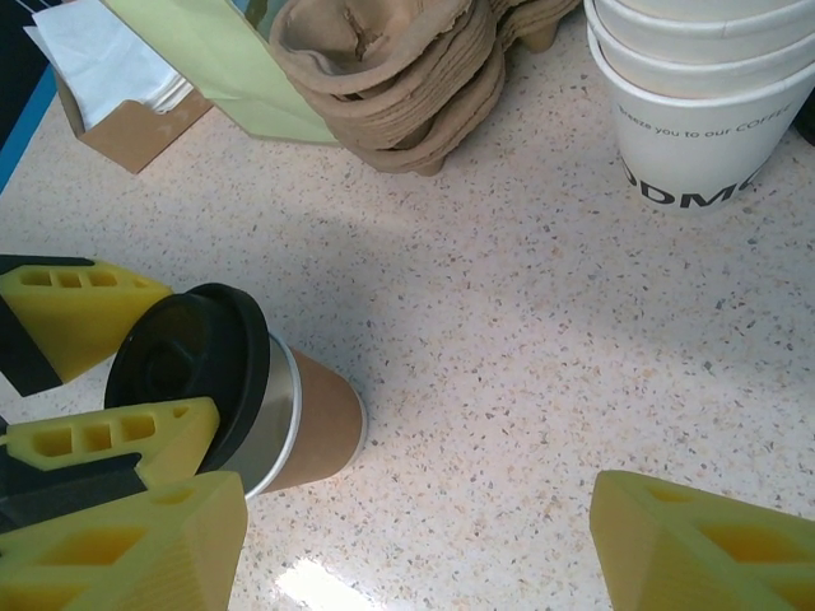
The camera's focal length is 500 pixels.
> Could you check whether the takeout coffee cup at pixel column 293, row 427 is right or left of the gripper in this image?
left
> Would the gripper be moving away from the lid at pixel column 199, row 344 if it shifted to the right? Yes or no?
Yes
